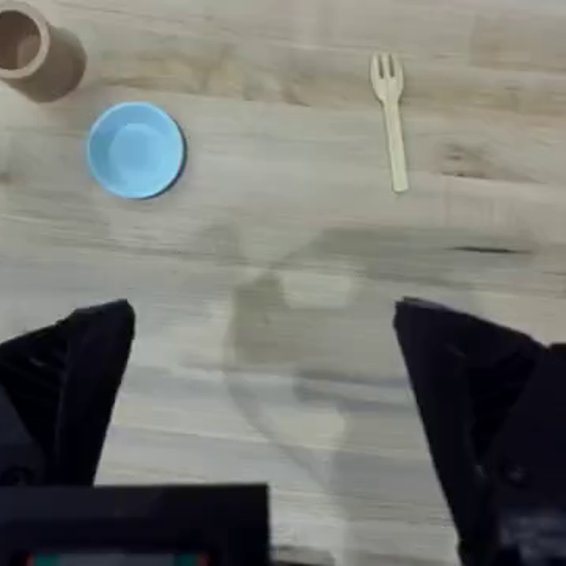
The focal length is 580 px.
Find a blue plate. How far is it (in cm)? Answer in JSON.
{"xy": [135, 151], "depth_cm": 47.7}
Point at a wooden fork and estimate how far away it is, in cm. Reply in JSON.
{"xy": [387, 69], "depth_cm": 47.6}
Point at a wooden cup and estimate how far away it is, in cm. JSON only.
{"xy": [30, 54], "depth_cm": 46.3}
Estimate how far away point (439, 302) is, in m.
0.474
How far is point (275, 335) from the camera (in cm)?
48.5
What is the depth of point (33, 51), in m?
0.462
